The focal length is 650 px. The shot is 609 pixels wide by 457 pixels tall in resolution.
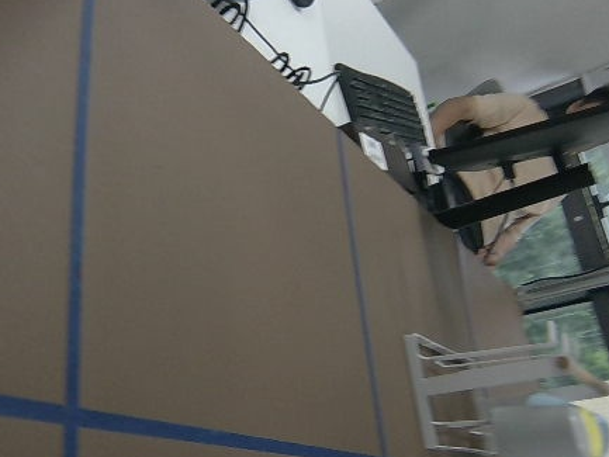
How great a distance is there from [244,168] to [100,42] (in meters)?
0.176

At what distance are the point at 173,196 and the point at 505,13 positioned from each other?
233.9 centimetres

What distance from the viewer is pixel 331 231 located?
2.331ft

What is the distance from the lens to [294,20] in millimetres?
1096

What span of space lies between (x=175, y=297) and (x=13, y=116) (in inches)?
6.26

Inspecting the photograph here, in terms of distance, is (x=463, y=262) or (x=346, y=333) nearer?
(x=346, y=333)

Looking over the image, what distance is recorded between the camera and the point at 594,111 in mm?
949

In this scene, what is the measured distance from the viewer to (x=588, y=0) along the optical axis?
2512 mm

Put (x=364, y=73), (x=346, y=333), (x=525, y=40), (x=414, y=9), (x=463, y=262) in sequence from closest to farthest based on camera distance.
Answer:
1. (x=346, y=333)
2. (x=463, y=262)
3. (x=364, y=73)
4. (x=414, y=9)
5. (x=525, y=40)

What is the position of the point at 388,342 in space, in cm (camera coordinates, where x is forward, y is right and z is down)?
(75.7, 9.6, 13.0)

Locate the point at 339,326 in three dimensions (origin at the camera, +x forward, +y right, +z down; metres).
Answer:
(0.658, 0.035, 0.098)

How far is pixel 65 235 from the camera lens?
1.226 ft

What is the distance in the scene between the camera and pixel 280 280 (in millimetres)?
583

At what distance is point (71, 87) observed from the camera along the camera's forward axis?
1.362 feet

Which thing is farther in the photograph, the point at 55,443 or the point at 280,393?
the point at 280,393

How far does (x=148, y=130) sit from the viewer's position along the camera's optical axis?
47.6 cm

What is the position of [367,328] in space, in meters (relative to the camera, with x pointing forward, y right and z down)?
(0.719, 0.068, 0.109)

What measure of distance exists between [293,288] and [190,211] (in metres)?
0.146

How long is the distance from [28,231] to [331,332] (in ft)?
1.157

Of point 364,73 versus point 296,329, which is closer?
point 296,329

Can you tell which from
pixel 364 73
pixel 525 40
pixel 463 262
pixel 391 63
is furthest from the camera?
pixel 525 40

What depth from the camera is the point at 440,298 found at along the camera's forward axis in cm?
98.3

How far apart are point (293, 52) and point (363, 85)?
0.260 m
